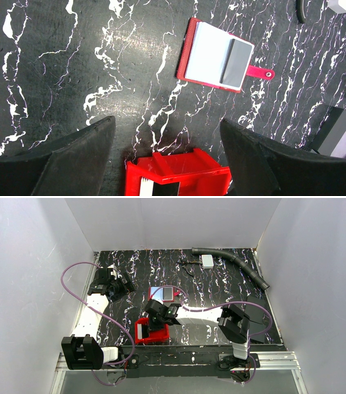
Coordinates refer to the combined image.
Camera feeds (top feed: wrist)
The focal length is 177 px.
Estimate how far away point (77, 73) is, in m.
0.244
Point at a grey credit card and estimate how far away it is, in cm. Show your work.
Location: (236, 63)
Edges: (230, 85), (242, 42)
Size in the image = sqrt((242 - 230)^2 + (85 - 42)^2) = 45 px
True size: about 8.5 cm
Depth = focal length * true size / size in the image = 177 * 8.5 / 45 = 33.4 cm
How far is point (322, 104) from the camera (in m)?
0.543
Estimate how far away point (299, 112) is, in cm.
49.9
